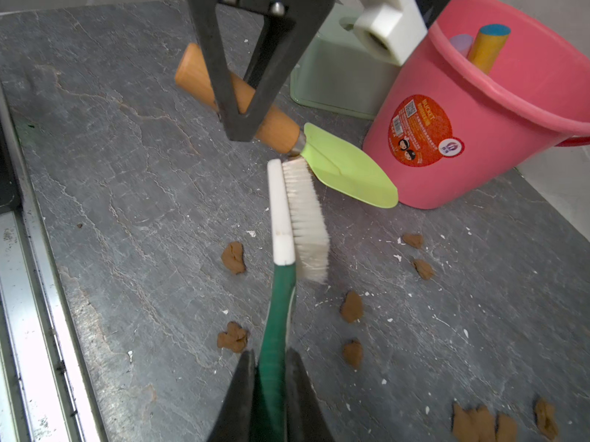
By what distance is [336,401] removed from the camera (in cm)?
24.8

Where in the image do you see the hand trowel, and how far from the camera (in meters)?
[278,132], 0.160 meters

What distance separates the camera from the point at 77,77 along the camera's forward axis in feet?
1.08

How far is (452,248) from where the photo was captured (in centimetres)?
38.1

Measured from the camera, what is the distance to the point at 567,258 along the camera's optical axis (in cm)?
44.0

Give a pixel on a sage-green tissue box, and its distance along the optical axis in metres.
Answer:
[336,77], 0.394 metres

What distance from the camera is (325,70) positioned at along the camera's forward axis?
1.258 ft

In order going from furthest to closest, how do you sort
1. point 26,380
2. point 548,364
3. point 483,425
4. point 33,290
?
point 548,364 > point 483,425 > point 33,290 > point 26,380

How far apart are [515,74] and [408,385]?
0.39 metres

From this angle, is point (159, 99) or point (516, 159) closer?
point (516, 159)

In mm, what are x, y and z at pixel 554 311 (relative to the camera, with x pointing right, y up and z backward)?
(362, -118, -382)

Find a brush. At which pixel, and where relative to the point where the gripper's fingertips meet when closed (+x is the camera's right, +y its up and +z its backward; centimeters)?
[284, 245], offset (0.2, 4.1, -1.7)

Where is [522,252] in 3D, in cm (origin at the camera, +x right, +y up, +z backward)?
(35.0, -4.6, -41.7)

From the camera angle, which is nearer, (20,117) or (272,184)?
(272,184)

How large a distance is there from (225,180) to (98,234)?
0.500 feet

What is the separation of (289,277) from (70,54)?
1.587 feet

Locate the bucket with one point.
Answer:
[500,153]

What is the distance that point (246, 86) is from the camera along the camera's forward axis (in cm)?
14.0

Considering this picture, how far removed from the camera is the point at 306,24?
4.56 inches

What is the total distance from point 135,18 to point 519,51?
0.59 m

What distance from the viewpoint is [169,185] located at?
29.5cm

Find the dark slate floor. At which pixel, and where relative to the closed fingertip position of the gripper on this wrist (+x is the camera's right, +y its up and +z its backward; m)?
[124, 190], offset (-0.194, 0.084, -0.181)
